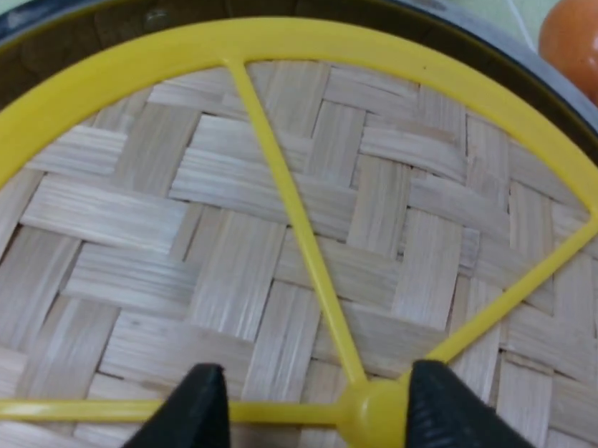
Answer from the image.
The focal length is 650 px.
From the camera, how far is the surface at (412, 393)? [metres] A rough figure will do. Approximately 0.11 m
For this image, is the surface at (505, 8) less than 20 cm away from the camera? No
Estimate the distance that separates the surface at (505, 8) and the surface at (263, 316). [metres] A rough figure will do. Approximately 0.22 m
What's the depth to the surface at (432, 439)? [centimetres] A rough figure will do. Approximately 10 cm
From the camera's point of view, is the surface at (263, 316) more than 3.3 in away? Yes
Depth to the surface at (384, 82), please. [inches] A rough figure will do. Approximately 7 in
